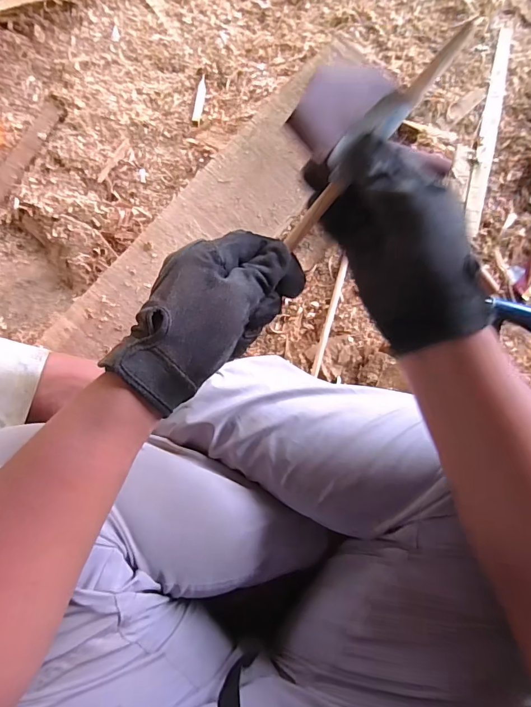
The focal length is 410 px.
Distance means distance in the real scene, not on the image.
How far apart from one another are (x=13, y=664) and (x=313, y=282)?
47.7 cm

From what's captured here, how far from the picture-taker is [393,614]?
1.213ft

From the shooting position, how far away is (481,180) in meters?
0.59

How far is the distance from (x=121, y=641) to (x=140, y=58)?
28.66 inches

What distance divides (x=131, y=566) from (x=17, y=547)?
0.13m

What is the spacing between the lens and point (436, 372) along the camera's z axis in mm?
292

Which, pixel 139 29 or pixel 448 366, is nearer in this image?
pixel 448 366

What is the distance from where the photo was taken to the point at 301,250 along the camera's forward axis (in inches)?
22.51

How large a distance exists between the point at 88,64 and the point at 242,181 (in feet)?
1.04

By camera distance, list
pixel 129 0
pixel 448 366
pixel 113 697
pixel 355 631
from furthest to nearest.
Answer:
pixel 129 0 > pixel 355 631 > pixel 113 697 > pixel 448 366

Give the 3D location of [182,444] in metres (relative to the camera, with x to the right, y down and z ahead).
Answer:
(-0.084, 0.093, 0.424)

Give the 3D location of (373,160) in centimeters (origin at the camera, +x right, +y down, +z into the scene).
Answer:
(7.3, -13.0, 28.0)

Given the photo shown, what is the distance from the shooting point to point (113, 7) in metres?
0.61

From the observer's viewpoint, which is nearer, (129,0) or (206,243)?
(206,243)

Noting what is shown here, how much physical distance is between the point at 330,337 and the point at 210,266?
0.31m

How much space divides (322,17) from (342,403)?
0.59 m

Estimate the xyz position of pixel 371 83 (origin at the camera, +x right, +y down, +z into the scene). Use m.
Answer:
(0.069, -0.178, 0.273)

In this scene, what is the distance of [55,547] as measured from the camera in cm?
24.1

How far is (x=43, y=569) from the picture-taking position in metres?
0.24

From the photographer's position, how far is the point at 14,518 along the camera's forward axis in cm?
23.9

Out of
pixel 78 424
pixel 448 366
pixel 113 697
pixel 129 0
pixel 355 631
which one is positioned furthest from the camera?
pixel 129 0

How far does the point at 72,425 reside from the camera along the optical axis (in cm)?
24.9

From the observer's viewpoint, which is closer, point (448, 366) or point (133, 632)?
point (448, 366)
